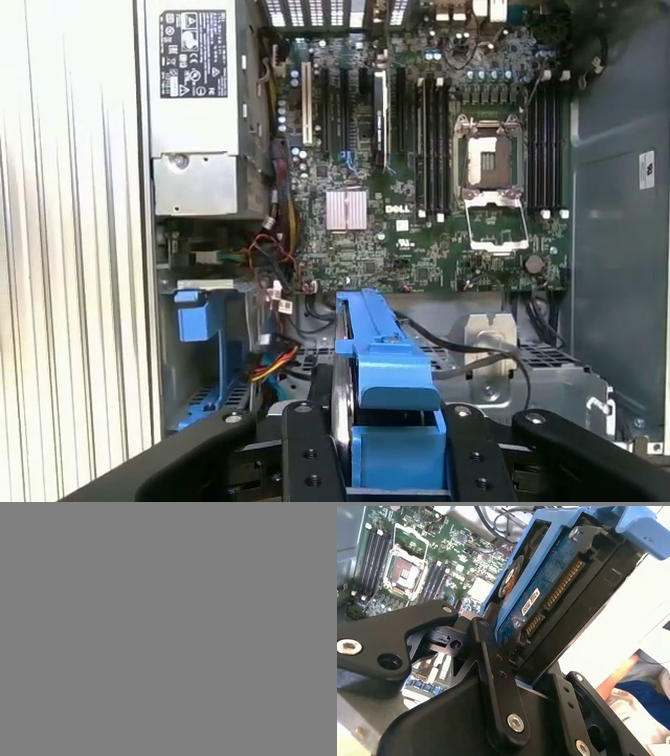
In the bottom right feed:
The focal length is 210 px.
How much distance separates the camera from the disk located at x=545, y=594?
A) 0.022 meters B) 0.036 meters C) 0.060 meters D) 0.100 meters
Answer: D) 0.100 meters
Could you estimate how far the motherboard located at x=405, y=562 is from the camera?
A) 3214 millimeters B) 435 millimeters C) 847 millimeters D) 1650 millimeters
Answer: B) 435 millimeters
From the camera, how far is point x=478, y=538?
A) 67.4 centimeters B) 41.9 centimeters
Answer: B) 41.9 centimeters
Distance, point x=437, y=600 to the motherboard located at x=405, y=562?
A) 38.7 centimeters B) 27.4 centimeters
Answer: A) 38.7 centimeters
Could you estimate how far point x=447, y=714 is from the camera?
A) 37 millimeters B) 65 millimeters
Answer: B) 65 millimeters
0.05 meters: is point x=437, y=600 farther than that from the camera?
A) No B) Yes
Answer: B) Yes
